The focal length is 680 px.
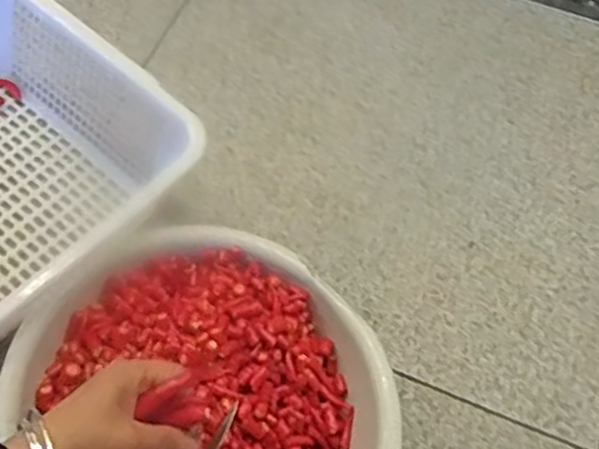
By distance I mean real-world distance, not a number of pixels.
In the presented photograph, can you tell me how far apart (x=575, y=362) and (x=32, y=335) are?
1.737 ft

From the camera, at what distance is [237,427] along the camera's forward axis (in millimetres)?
567

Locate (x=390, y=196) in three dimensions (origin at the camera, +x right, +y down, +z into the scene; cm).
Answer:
(9.9, -3.4, 78.5)

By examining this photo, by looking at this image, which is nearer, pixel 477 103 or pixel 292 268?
pixel 292 268

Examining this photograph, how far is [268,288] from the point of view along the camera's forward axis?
2.069ft

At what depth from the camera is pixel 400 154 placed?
2.671 feet

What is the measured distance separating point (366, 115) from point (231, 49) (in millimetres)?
192

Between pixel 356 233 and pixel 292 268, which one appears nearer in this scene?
pixel 292 268

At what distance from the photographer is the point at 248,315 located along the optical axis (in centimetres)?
60.7

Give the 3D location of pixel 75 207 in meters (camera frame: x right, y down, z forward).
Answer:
(-0.246, -0.019, 0.721)

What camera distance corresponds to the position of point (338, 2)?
0.920 metres

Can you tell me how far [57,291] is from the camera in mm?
566

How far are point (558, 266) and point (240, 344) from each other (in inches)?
15.17

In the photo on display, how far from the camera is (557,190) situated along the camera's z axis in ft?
2.728

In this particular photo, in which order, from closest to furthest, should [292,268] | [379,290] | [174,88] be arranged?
[292,268] → [379,290] → [174,88]

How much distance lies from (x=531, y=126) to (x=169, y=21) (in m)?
0.478

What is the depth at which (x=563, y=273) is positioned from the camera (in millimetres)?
784

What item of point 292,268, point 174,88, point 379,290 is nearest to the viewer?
point 292,268

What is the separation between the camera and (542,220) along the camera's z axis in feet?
2.653

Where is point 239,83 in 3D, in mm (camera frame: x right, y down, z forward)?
(-77, -178, 834)

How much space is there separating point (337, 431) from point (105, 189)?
1.153 ft

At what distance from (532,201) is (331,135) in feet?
0.789
